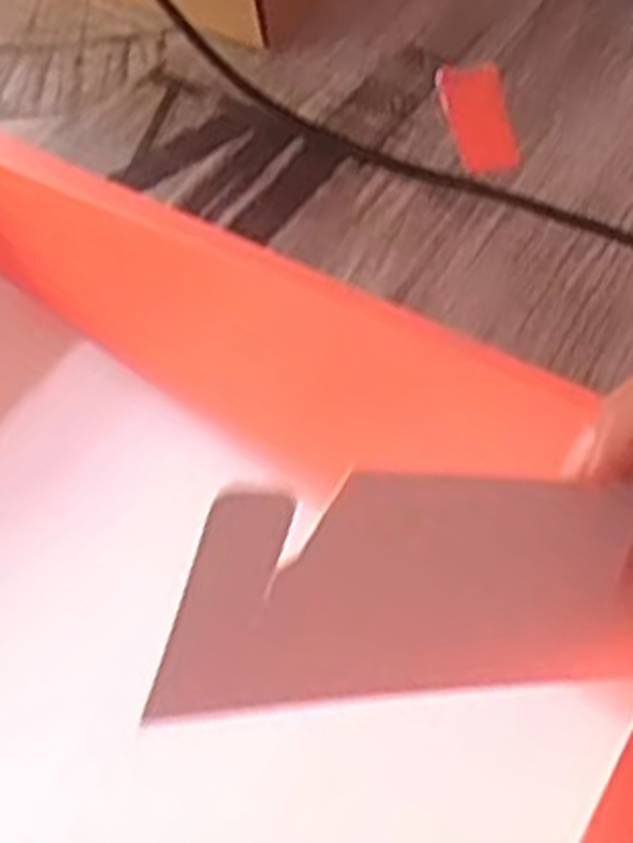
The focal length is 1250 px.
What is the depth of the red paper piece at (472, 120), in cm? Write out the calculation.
Endpoints: (463, 68), (491, 176)
Physical size ≈ 4.9 cm
Apparent size = √((491 - 463)² + (176 - 68)²) = 112 px
Distance = focal length × physical size / apparent size = 1250 × 4.9 / 112 = 54.7 cm
